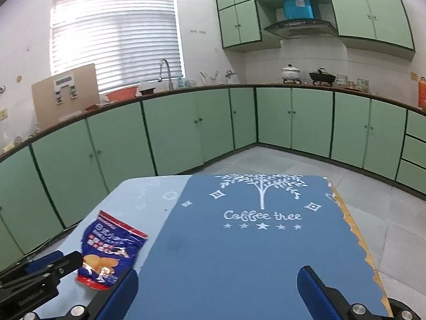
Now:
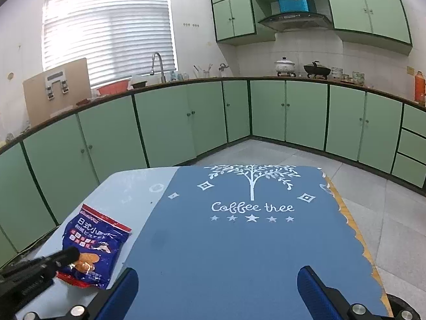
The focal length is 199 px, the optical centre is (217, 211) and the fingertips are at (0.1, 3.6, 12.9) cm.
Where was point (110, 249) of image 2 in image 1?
[128, 254]
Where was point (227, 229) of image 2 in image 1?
[238, 237]
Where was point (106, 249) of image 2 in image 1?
[124, 253]
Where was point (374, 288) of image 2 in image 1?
[375, 290]
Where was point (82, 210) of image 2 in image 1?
[100, 216]
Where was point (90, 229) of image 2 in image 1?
[108, 234]
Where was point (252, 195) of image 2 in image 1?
[262, 204]
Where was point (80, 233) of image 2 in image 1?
[98, 238]
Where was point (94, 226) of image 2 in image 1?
[111, 231]
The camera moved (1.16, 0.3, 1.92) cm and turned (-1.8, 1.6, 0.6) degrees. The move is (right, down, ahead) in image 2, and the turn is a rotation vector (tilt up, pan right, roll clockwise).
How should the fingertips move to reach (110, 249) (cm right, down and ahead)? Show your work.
In image 1: (128, 254)
Lens distortion: too large to triangulate
Estimated depth ≈ 24.1 cm
Right of the camera ≈ -14.7 cm
Down from the camera ≈ 5.2 cm
From the fingertips = (right, down, depth) − fingertips = (-14.7, 5.2, 24.1) − (0.1, 3.6, 12.9) = (-14.8, 1.6, 11.2) cm
Between the fingers? no
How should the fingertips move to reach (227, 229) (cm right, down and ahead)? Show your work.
In image 1: (238, 237)
Lens distortion: small
Without the rotation = (238, 237) rotated by (1.8, -1.6, -0.6) degrees = (233, 230)
Shift in x = 233 − 227 = 6 px, too small to triangulate
Estimated depth ≈ 27.3 cm
Right of the camera = (x − centre x) × depth / focal length = (227 − 217) × 27.3 / 199 = 1.4 cm
Down from the camera = (y − centre y) × depth / focal length = (229 − 211) × 27.3 / 199 = 2.5 cm
From the fingertips = (right, down, depth) − fingertips = (1.4, 2.5, 27.3) − (0.1, 3.6, 12.9) = (1.3, -1.1, 14.4) cm
Between the fingers? no
